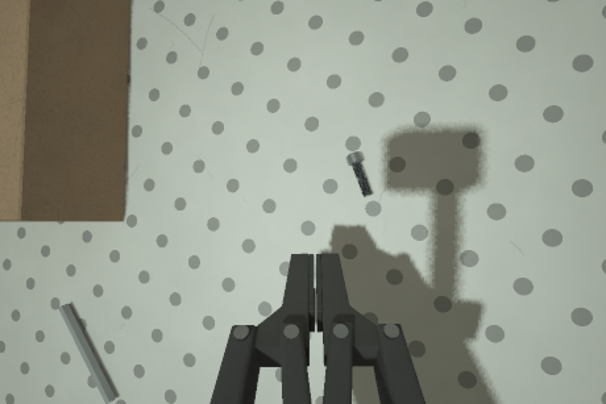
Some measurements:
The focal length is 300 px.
Say how far the tool tip is from the box at (32,42). Give it in cm. No need to be exact. Write numbers in words.
Answer: nineteen centimetres
Of the bolt at (358,171) and the driver bit at (88,354), which do my fingertips lie closer to?
Answer: the bolt
How far is the spot at pixel (117,202) displaced sideways from the gripper fingers (cm)? No need to be exact. Write numbers in words.
Answer: fourteen centimetres left
Compute the distance along the gripper's forward axis from the finger tips to the spot at pixel (117,202). Give it in cm. No need to be exact. Write numbers in words.
Answer: nine centimetres
how far ahead along the gripper direction is the spot at pixel (406,78)
Give it in cm. No need to be exact. Write numbers in words.
Answer: ten centimetres
sideways move needed to align with the spot at pixel (406,78) (cm)? No need to be exact. Write numbers in words.
Answer: five centimetres right
